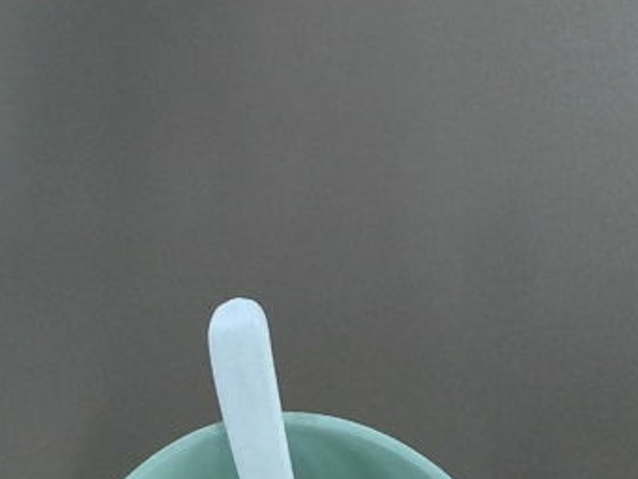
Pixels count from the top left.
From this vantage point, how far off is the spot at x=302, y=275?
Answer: 12.2 in.
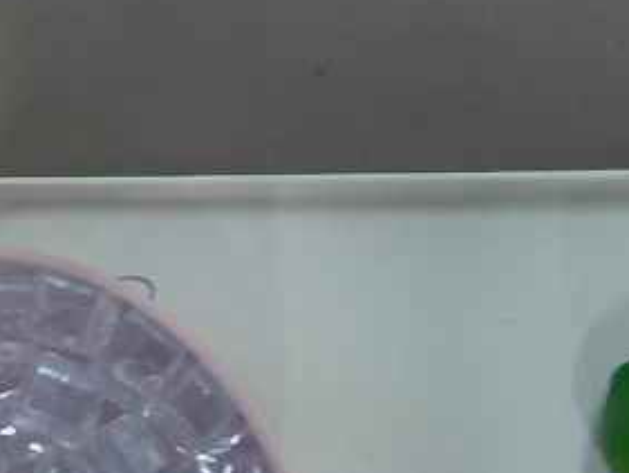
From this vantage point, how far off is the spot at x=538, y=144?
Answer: 14.4 in.
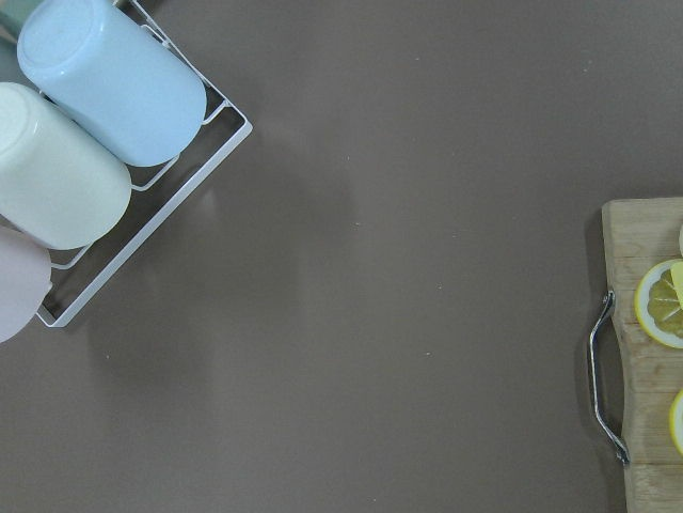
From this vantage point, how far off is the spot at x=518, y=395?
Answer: 13.6 in.
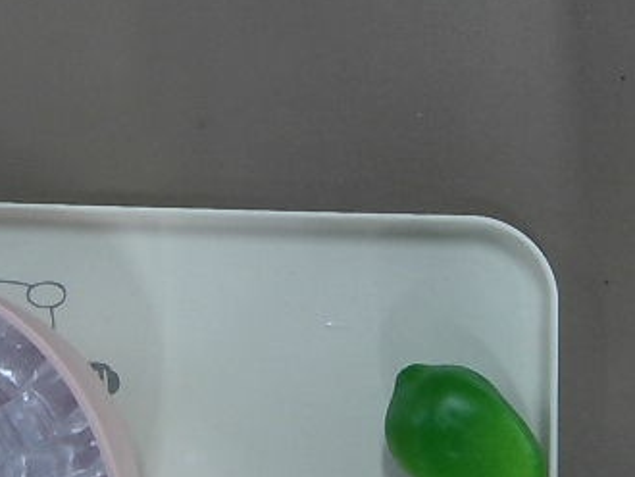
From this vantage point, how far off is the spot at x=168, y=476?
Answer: 15.8 in.
